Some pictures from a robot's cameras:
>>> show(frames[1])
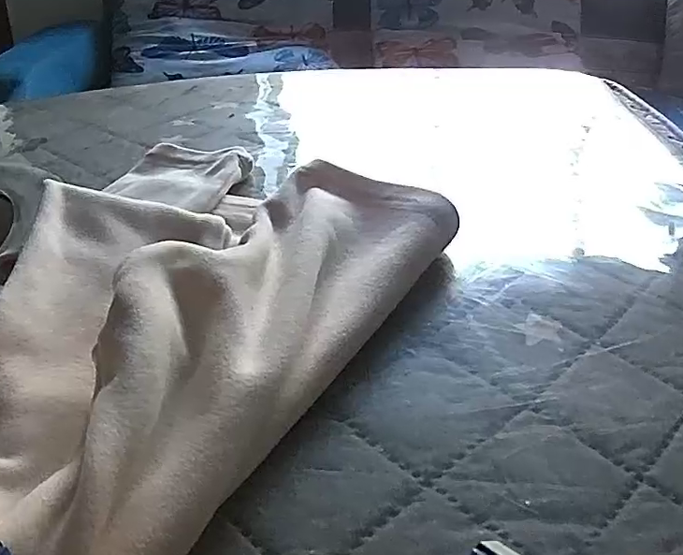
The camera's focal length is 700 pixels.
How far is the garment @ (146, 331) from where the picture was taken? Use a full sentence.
The image puts the garment @ (146, 331) at a depth of 20.7 centimeters.
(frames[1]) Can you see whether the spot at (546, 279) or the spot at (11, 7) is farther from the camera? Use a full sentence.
Seen from the camera, of the spot at (546, 279) and the spot at (11, 7) the further one is the spot at (11, 7).
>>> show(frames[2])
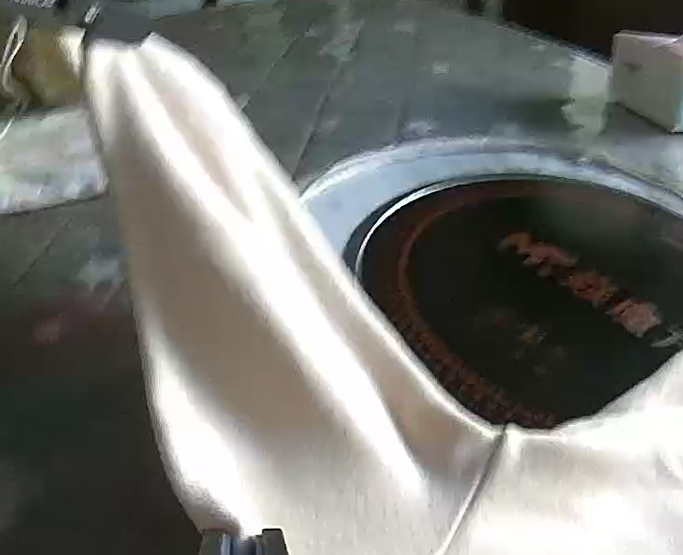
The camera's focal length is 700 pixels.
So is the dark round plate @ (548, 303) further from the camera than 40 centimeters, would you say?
No
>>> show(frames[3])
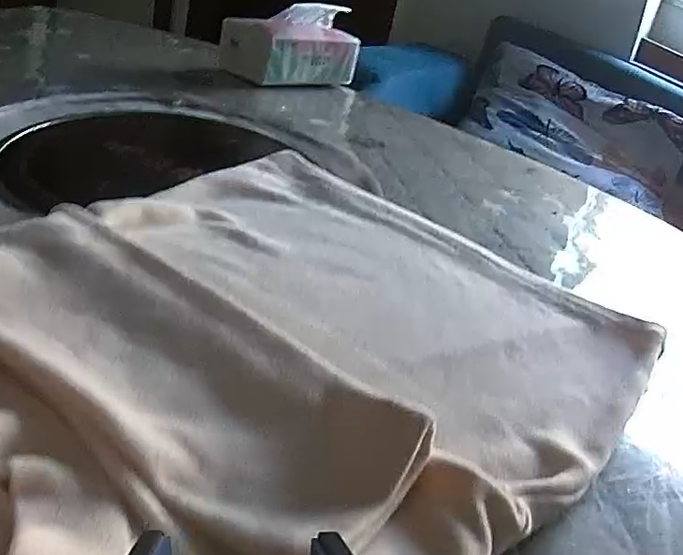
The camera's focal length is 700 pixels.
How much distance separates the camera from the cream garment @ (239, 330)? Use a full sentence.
In this image, the depth of the cream garment @ (239, 330) is roughly 26.0 centimeters.
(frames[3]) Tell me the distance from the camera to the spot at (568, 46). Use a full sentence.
Measured from the camera, the spot at (568, 46) is 186.1 centimeters away.
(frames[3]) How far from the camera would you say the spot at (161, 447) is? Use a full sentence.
The distance from the camera to the spot at (161, 447) is 19.8 centimeters.
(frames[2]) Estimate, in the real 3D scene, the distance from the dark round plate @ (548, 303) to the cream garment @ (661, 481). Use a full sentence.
The direct distance between the dark round plate @ (548, 303) and the cream garment @ (661, 481) works out to 10.8 centimeters.
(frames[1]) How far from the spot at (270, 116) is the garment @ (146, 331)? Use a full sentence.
The garment @ (146, 331) and the spot at (270, 116) sit about 36.0 centimeters from each other.
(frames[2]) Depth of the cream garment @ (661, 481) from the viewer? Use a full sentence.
The distance from the camera to the cream garment @ (661, 481) is 20.8 centimeters.
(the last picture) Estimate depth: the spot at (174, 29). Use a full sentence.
The image puts the spot at (174, 29) at a depth of 265.0 centimeters.
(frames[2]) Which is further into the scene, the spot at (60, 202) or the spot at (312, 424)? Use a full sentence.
Between the spot at (60, 202) and the spot at (312, 424), the greater distance from the camera belongs to the spot at (60, 202).
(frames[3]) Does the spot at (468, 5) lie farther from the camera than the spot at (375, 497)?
Yes
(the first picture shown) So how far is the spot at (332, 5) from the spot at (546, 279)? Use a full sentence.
In the real scene, the spot at (332, 5) and the spot at (546, 279) are separated by 168.8 centimeters, point to point.
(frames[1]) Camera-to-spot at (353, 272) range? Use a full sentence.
The depth of the spot at (353, 272) is 30.2 centimeters.
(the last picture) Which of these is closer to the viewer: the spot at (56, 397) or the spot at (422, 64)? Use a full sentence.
The nearer to the camera, of the spot at (56, 397) and the spot at (422, 64), is the spot at (56, 397).
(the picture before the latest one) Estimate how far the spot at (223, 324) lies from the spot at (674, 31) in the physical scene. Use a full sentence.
The spot at (674, 31) and the spot at (223, 324) sit about 229.2 centimeters from each other.
